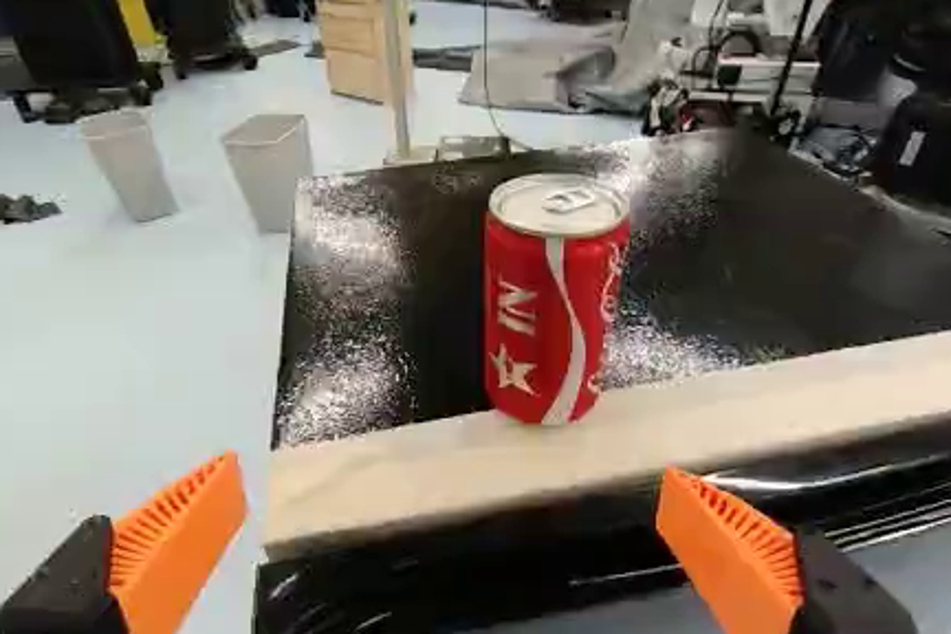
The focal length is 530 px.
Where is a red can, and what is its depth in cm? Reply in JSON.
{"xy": [555, 227], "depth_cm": 19.2}
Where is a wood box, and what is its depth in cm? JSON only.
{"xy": [351, 14], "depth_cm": 309.7}
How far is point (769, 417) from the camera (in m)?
0.256
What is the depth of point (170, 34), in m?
4.054
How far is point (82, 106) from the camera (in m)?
3.459
